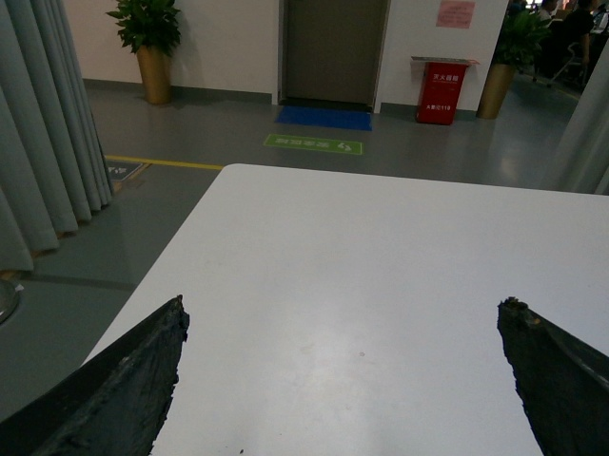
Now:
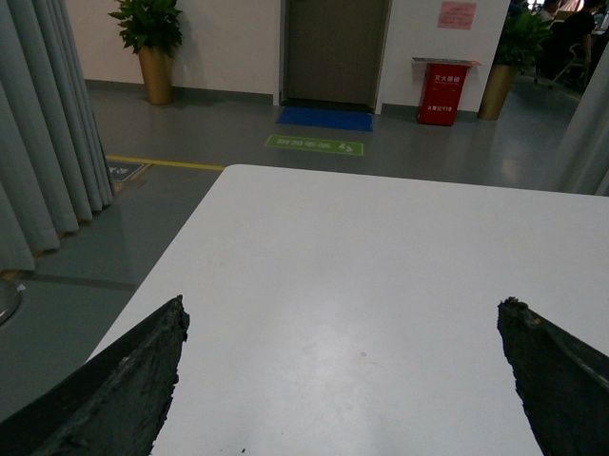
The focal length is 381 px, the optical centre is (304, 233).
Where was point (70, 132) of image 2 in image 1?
[69, 132]
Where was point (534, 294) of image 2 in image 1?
[533, 293]
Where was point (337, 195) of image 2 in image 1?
[336, 194]
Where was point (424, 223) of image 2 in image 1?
[423, 223]
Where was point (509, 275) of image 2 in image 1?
[508, 274]
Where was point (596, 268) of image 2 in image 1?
[595, 267]
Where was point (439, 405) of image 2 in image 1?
[438, 405]
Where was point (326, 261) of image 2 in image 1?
[325, 261]
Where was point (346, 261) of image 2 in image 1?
[345, 261]
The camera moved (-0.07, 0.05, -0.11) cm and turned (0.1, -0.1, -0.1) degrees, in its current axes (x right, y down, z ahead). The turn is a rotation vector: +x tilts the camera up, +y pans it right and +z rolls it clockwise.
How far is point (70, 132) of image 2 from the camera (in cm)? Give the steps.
In image 1: (69, 132)
Lens distortion: small
Corrected for the turn = (69, 132) rotated by (-0.1, 0.1, 0.1) degrees = (70, 132)
Parallax in x = 70 − 70 = 0 px, too small to triangulate
Depth ≈ 152.0 cm
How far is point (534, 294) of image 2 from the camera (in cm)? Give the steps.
In image 1: (533, 293)
Lens distortion: small
Corrected for the turn = (533, 293) rotated by (-0.1, 0.1, 0.1) degrees = (534, 294)
Parallax in x = 534 − 534 = 0 px, too small to triangulate
Depth ≈ 45.9 cm
